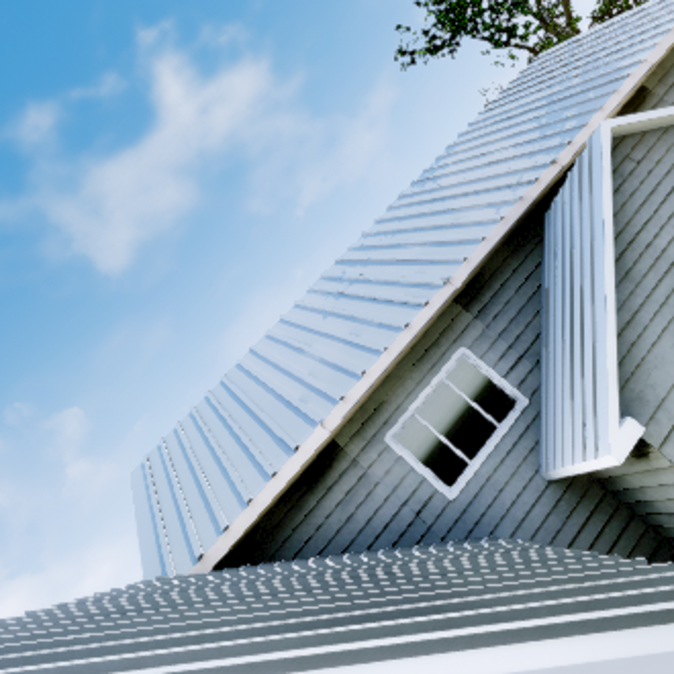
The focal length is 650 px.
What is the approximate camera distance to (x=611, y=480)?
953 centimetres

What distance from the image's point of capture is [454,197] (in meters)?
13.5

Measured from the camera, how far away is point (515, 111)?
15.1 meters

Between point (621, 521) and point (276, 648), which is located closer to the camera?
point (276, 648)

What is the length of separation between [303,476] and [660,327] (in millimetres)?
5666

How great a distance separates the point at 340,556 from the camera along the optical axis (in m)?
9.64

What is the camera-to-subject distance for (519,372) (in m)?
10.6

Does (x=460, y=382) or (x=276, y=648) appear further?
(x=460, y=382)

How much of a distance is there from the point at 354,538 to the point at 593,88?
949 cm

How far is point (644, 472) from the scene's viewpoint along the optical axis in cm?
824

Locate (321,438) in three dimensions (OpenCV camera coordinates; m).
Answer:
(-0.18, 1.42, 9.98)

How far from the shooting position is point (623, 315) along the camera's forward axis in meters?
7.73

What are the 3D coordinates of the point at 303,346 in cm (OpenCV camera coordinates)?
(-61, 10, 1323)

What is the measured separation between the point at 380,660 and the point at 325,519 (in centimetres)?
791

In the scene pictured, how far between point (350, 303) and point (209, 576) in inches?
250

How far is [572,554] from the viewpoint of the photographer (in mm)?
5278

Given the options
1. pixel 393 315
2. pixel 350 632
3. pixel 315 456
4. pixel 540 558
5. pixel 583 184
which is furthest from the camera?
pixel 393 315

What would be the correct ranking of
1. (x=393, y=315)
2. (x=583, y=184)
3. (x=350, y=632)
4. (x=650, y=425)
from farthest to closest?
(x=393, y=315) > (x=583, y=184) > (x=650, y=425) > (x=350, y=632)

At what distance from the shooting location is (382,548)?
10135mm

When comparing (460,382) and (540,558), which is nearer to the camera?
(540,558)

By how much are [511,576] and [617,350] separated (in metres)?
4.23

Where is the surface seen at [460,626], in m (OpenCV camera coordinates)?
(0.55, 1.22, 2.98)

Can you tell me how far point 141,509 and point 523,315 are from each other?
7.92 metres
